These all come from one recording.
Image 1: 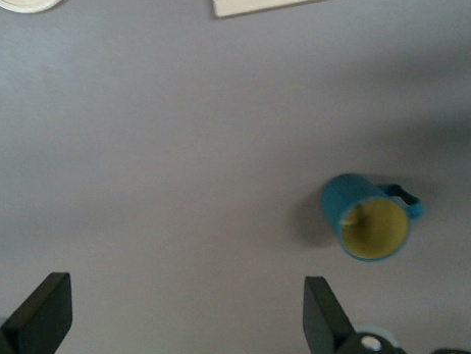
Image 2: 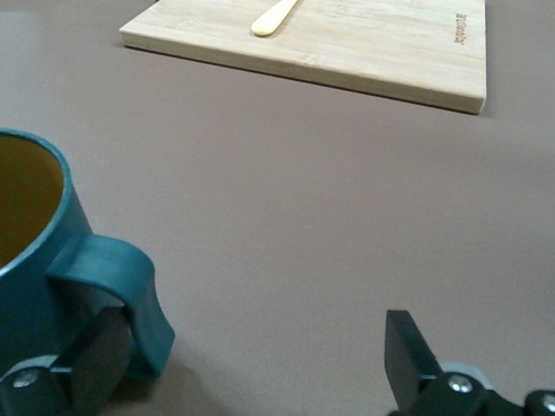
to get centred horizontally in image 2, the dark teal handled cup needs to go right.
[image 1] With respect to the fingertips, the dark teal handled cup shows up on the right side of the frame.
